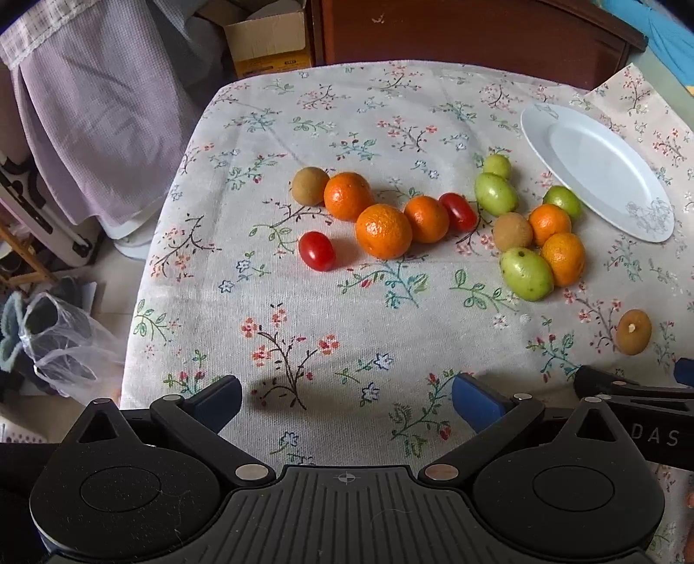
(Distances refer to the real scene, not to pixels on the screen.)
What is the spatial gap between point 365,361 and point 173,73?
0.466 meters

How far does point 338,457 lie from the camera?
0.464 ft

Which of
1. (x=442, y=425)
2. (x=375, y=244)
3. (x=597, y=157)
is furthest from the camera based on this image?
(x=597, y=157)

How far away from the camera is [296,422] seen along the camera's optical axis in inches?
5.90

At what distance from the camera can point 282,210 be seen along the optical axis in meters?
0.217

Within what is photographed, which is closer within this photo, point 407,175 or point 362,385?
point 362,385

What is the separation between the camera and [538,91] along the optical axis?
0.318 m

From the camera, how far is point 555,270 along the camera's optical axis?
16.8cm

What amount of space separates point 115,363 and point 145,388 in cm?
35.0

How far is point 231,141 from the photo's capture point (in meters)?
0.257

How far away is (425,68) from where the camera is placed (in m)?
0.310

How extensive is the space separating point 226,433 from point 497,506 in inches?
5.36

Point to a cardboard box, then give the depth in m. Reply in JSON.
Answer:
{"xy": [269, 39], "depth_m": 0.365}

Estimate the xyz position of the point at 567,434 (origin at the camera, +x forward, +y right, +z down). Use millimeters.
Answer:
(65, 57, 35)

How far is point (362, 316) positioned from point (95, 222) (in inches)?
31.82

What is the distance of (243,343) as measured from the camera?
0.171 metres

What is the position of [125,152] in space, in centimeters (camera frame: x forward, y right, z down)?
(39.0, -35.9, -23.7)

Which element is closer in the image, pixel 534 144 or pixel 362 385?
pixel 362 385
